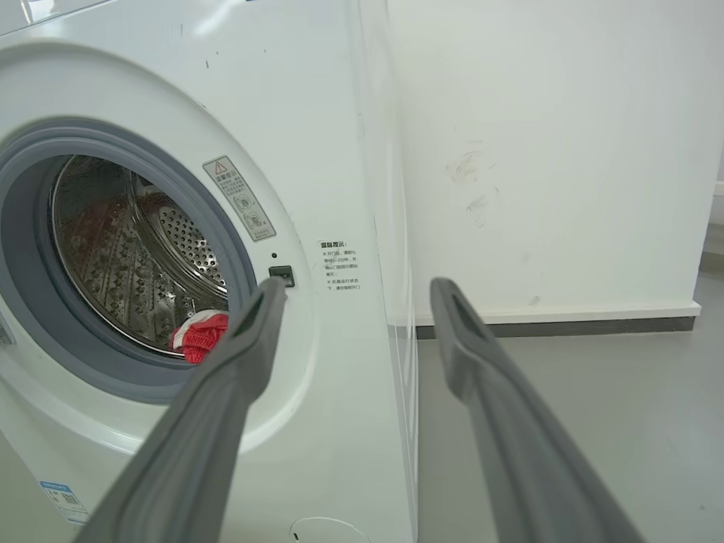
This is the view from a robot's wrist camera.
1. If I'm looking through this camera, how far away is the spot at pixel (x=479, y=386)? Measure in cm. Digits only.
8.0
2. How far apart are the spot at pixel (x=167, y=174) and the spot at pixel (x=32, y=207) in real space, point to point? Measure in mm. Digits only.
251
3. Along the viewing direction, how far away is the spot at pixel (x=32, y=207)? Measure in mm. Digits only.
436
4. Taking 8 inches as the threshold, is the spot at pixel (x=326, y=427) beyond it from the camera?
Yes
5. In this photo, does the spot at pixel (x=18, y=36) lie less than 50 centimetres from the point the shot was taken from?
Yes
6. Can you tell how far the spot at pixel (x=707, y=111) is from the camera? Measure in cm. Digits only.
74.8
